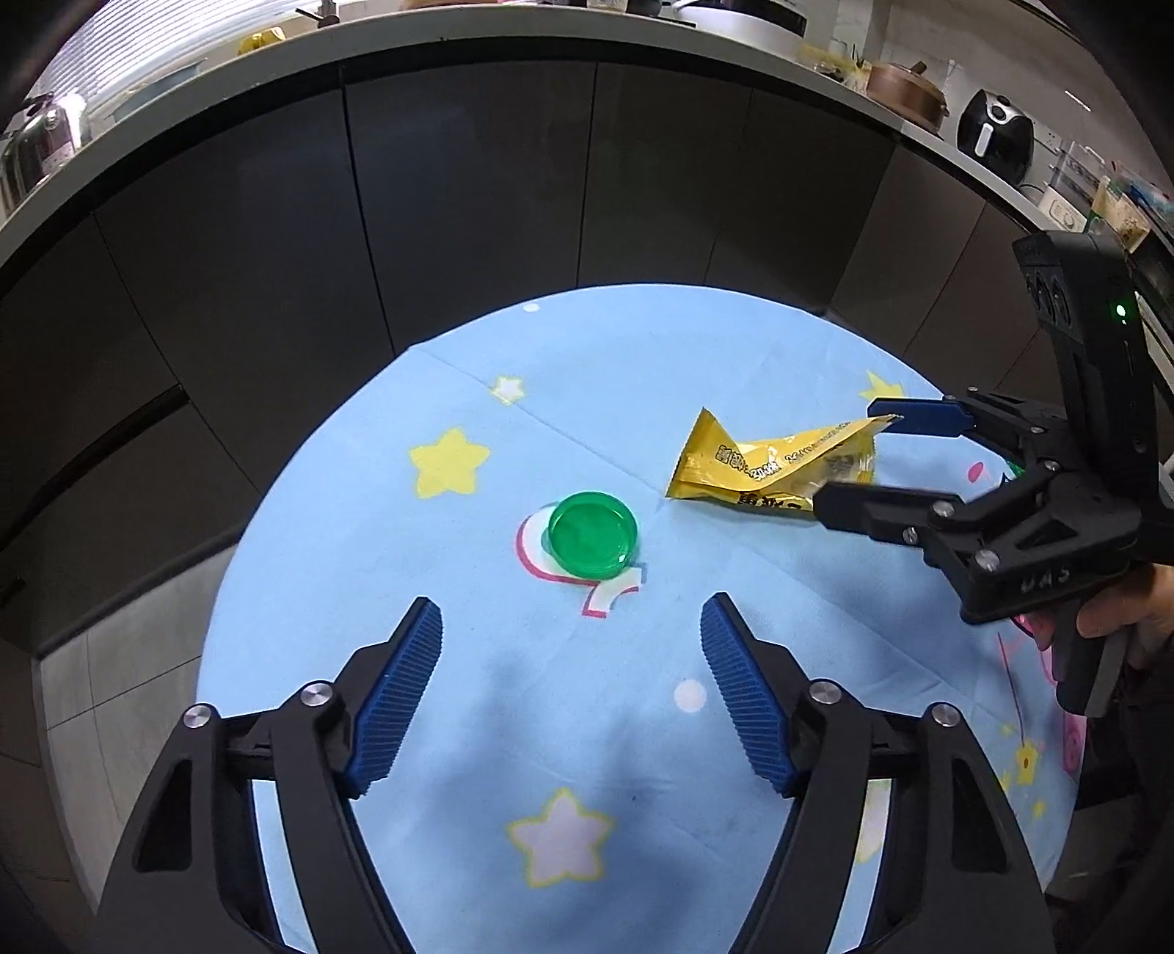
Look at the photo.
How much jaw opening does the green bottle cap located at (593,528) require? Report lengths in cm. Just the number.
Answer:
3.8
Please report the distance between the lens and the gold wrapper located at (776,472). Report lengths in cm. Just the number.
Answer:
19.5
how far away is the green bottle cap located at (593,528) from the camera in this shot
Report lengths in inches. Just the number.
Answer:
7.5
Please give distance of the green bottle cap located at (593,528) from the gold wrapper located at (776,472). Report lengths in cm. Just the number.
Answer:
9.0
